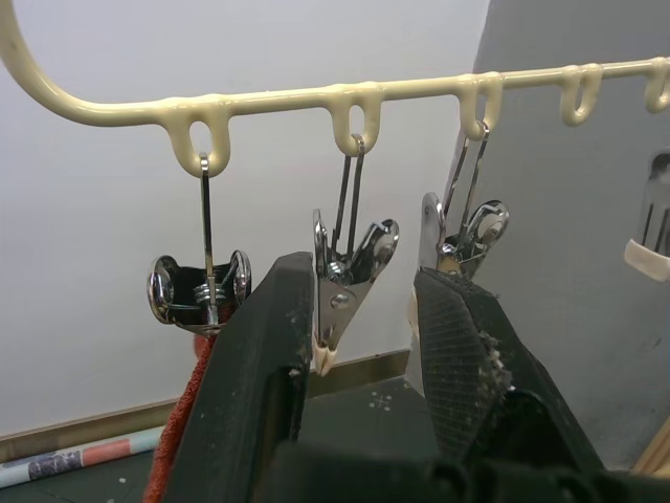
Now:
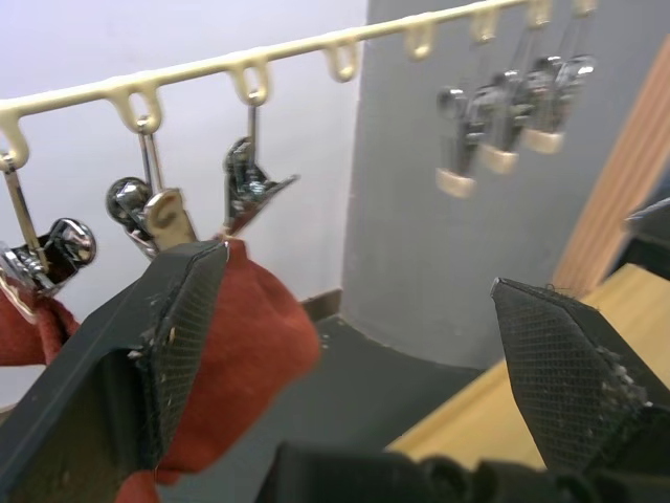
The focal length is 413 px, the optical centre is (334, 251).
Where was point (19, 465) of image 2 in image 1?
on the gripper
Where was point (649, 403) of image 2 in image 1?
on the gripper
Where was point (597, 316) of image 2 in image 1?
on the gripper
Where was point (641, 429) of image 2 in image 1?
on the gripper
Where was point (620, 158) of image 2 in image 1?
out of view
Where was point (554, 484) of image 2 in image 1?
on the gripper
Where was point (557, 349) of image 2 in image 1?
on the gripper
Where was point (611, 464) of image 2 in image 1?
on the gripper
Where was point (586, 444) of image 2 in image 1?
on the gripper
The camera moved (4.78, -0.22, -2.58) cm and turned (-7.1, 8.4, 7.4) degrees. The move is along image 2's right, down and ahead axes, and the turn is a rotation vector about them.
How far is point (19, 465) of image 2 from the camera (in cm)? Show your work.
In image 1: it moves with the camera, so can't triangulate
Depth ≈ 5.3 cm
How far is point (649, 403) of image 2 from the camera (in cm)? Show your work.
In image 1: it moves with the camera, so can't triangulate
Depth ≈ 6.0 cm
